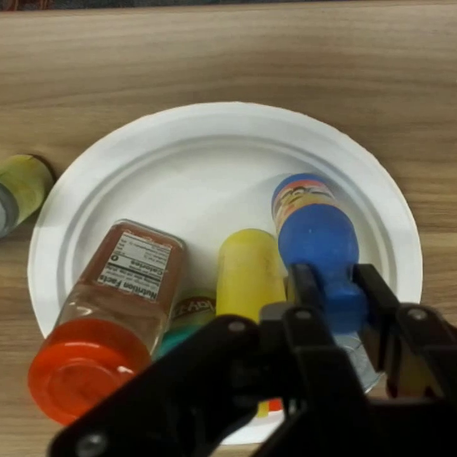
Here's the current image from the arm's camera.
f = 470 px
**Question:** I'd like to know the width of the red-capped spice bottle at (137, 263). I need it in mm.
**Answer:** ~41 mm.

**Question:** How far back from the lens is the red-capped spice bottle at (137, 263)? I need it in mm.
**Answer:** ~223 mm.

